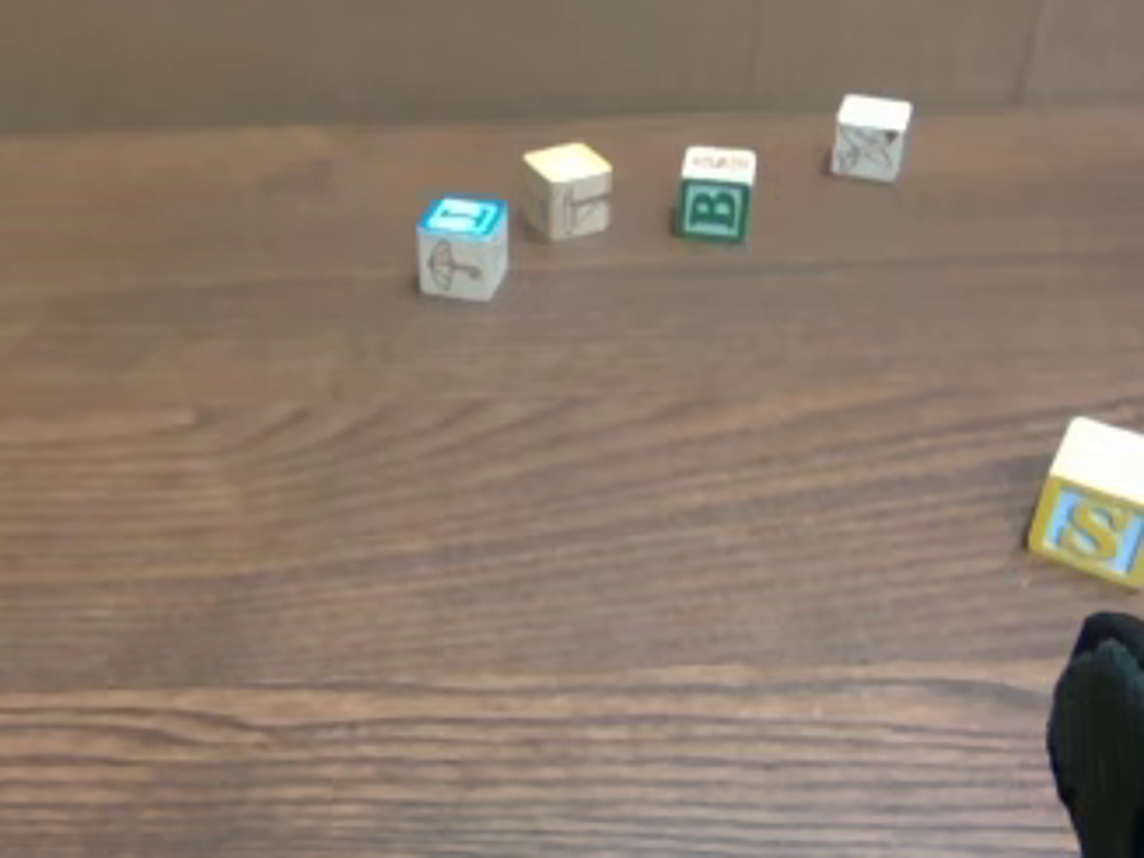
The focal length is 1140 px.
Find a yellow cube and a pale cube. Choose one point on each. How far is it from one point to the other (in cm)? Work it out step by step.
Yellow cube: at (1117, 467), depth ≈ 31.6 cm
Pale cube: at (463, 222), depth ≈ 45.4 cm
Gap across the image ≈ 19.6 cm
Depth gap = 45.4 - 31.6 = 13.8 cm
Straight-line distance = sqrt(gap across the image^2 + depth gap^2) = sqrt(19.6^2 + 13.8^2) = 24.0 cm
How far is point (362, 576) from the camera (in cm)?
33.3
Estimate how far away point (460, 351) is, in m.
0.43
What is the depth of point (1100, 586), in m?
0.32
